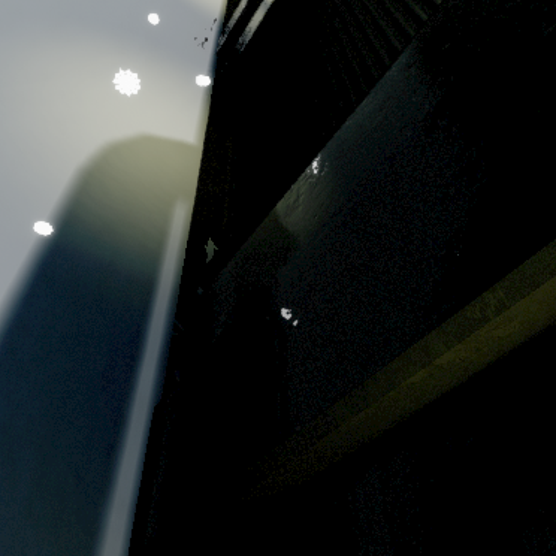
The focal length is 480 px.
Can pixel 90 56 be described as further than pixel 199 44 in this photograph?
No

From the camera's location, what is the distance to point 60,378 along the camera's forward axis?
127 inches

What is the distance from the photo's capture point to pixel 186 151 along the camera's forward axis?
5.76 meters

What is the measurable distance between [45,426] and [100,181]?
7.96 feet

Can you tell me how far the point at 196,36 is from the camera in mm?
8443

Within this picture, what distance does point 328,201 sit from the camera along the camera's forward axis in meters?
2.90

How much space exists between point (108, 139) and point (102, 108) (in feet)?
1.94

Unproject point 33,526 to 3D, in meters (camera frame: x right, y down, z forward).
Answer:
(-1.31, 1.29, 2.70)

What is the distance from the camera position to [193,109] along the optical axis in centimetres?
656

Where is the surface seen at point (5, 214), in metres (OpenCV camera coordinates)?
(-2.19, -0.52, 3.67)

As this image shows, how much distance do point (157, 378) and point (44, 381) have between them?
31.9 inches

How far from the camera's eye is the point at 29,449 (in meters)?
2.89

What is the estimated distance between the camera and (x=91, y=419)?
3.19 meters

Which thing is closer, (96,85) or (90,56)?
(96,85)

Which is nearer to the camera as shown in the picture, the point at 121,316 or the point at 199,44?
the point at 121,316

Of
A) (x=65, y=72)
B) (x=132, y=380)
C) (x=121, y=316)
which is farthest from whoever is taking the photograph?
(x=65, y=72)

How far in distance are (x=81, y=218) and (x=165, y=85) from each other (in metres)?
3.32

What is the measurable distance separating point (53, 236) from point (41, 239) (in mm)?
107

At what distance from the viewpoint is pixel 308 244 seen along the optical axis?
7.99ft

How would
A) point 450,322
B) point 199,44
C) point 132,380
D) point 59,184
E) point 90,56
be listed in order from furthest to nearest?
point 199,44 > point 90,56 > point 59,184 > point 132,380 > point 450,322

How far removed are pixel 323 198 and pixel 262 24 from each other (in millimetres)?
5469

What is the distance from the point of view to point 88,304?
3669 mm

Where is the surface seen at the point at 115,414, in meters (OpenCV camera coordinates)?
(-1.10, 0.88, 3.32)
